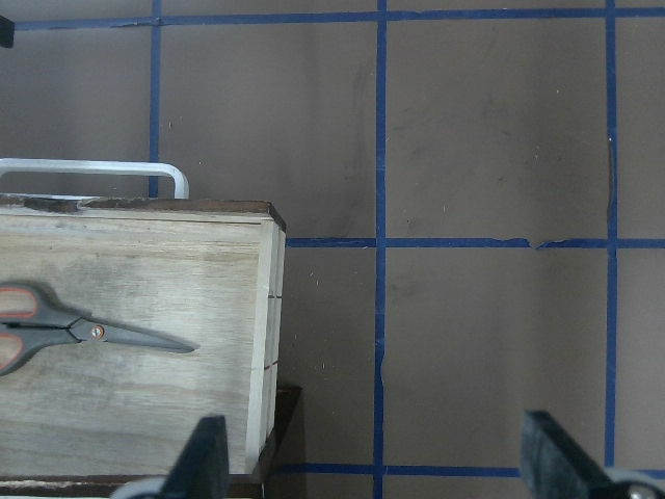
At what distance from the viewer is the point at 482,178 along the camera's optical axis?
0.502 metres

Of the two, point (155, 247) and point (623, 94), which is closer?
point (155, 247)

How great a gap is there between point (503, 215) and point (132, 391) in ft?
1.270

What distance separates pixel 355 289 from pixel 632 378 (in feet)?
0.977

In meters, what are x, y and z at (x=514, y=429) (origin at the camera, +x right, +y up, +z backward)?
(0.187, -0.185, -0.500)

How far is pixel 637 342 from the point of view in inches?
19.43

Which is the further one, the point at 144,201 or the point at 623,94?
the point at 623,94

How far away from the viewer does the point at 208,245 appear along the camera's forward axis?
397 millimetres

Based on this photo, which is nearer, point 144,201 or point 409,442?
point 144,201

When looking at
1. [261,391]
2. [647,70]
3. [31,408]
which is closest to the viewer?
[261,391]

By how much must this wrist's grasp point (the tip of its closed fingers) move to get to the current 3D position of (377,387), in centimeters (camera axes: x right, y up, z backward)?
(3.4, -8.5, -34.6)

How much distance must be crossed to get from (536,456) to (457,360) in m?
0.379

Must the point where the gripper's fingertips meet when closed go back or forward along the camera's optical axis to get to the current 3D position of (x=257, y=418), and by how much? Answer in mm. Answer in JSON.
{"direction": "forward", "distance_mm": 177}

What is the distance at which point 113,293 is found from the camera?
0.404 metres

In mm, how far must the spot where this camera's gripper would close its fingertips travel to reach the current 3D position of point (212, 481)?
55

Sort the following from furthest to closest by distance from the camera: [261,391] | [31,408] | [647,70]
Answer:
1. [647,70]
2. [31,408]
3. [261,391]

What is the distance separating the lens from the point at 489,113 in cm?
50.1

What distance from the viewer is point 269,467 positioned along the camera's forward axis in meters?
0.324

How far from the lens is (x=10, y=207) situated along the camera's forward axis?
0.350 metres

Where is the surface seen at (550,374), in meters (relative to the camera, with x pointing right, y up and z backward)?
(0.223, -0.128, -0.498)

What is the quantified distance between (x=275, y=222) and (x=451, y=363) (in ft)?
0.843

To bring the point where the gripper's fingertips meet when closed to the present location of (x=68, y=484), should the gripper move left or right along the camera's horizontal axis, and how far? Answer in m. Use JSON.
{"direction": "left", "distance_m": 0.180}

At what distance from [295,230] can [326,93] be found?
0.487ft

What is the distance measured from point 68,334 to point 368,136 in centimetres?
33.5

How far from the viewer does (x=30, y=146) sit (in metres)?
0.524

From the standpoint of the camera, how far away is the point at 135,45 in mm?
518

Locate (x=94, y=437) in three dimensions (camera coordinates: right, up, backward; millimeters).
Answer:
(-194, -151, -389)
